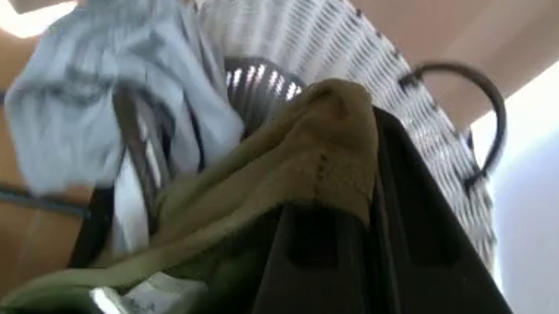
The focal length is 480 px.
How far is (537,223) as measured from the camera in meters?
0.782

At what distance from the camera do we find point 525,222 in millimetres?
806

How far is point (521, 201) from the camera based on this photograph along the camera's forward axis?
0.830 meters

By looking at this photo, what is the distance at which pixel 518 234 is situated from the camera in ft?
2.675

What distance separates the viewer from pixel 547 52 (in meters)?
0.833

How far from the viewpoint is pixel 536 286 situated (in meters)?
0.752

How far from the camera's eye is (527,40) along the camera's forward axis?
83.0 cm

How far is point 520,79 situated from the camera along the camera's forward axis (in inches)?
35.77

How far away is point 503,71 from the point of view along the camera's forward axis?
2.950 feet
